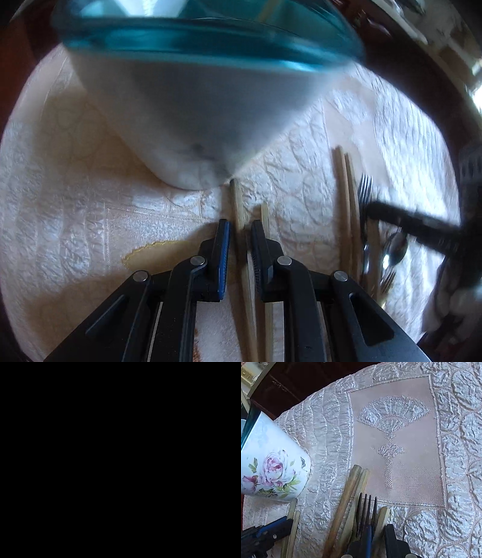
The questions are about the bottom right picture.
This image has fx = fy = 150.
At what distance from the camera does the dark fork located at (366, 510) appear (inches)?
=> 5.1
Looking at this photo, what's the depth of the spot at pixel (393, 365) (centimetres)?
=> 15.0
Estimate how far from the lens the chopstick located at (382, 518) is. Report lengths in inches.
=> 4.6
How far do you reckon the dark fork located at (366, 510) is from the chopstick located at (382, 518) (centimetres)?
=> 1.8
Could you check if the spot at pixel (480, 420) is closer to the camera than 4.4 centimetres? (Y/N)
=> N
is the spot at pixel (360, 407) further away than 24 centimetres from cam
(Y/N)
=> N
